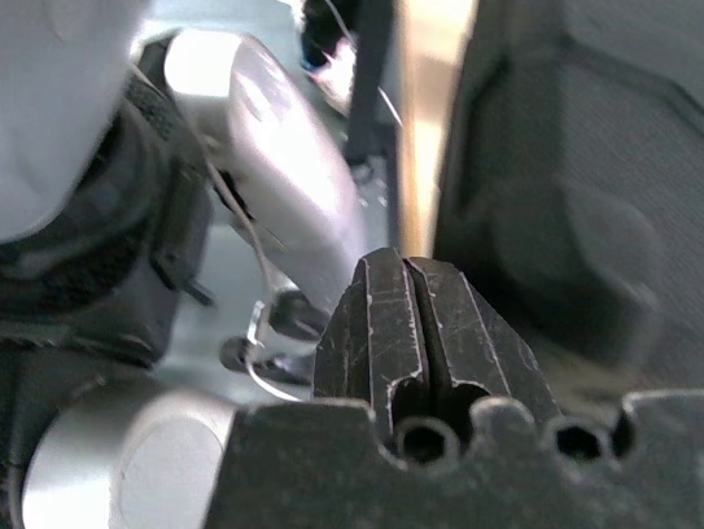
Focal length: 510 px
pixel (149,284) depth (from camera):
248 mm
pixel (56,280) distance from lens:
223 mm
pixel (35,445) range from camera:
229 mm
